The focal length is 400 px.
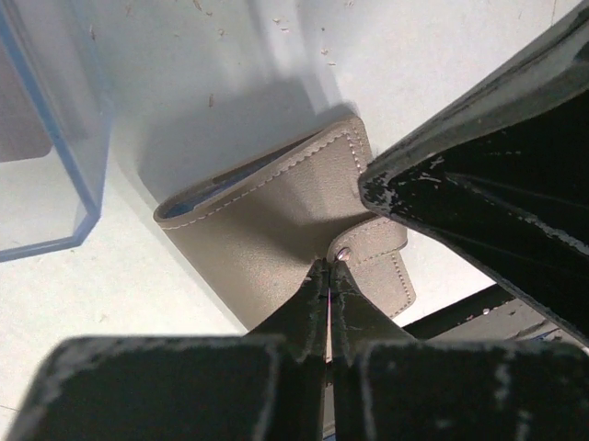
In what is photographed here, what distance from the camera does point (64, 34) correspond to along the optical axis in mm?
110

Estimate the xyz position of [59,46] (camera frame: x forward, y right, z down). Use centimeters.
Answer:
(11.0, -6.1, -4.6)

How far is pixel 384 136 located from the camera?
15.4cm

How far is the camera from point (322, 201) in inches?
5.42

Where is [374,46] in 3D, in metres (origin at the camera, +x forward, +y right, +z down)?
(0.133, 0.027, -0.060)

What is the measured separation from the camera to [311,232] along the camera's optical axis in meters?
0.142

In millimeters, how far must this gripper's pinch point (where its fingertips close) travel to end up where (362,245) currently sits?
16

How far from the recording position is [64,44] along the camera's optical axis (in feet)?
0.363

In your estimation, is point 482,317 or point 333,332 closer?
point 333,332

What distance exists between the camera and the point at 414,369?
3.2cm

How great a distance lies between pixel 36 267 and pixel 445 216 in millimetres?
136

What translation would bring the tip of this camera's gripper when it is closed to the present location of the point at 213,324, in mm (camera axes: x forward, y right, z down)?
(34, -50, 28)

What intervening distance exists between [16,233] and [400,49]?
0.466 feet

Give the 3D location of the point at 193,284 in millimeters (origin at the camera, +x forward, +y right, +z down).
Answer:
(167, -41, 26)

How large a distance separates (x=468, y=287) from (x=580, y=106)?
18.5cm

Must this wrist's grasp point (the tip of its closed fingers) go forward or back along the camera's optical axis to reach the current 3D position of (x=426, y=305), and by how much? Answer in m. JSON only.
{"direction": "forward", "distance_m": 0.074}

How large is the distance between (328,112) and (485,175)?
0.236 feet

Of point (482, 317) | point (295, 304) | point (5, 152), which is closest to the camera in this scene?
point (295, 304)

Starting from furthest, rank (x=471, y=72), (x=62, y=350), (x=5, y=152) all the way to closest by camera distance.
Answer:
(x=471, y=72), (x=5, y=152), (x=62, y=350)

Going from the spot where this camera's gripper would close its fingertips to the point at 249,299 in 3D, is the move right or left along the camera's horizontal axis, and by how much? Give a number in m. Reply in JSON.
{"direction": "left", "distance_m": 0.030}

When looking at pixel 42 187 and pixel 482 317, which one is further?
pixel 482 317

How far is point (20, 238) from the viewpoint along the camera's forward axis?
5.40 inches

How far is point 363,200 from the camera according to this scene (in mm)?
121

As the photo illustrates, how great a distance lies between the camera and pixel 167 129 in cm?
13.0

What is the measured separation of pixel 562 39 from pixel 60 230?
14.9 centimetres

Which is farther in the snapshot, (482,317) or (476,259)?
(482,317)

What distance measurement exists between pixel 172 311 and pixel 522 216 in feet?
0.463
